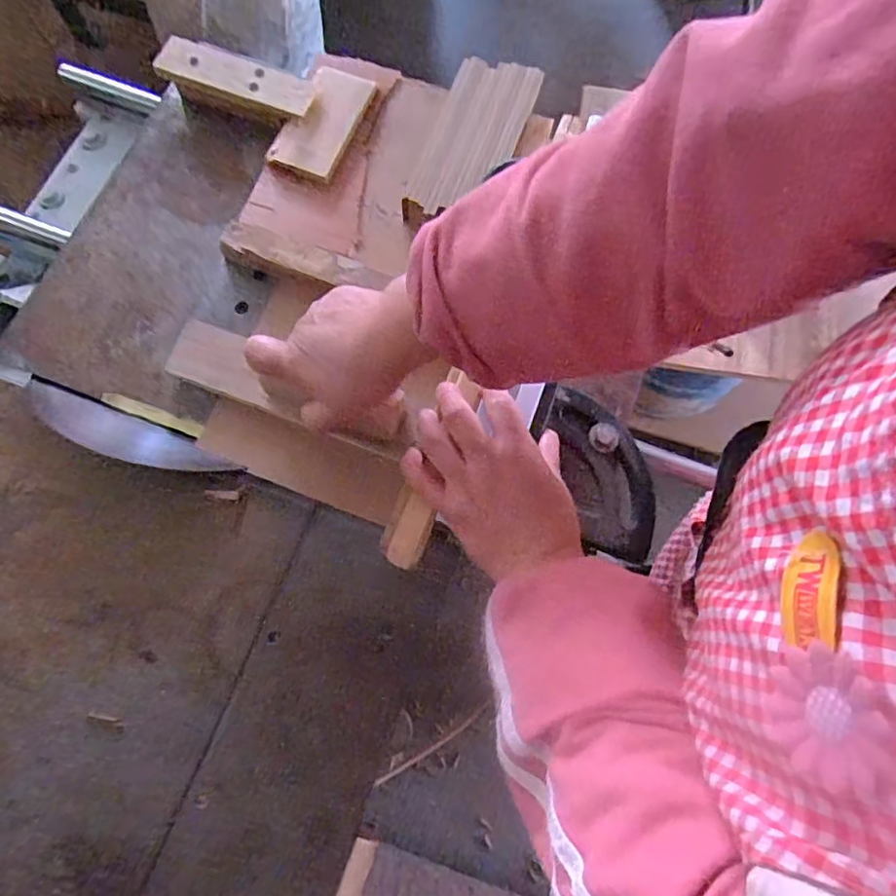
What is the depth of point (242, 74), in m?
0.516
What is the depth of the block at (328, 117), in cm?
52.2
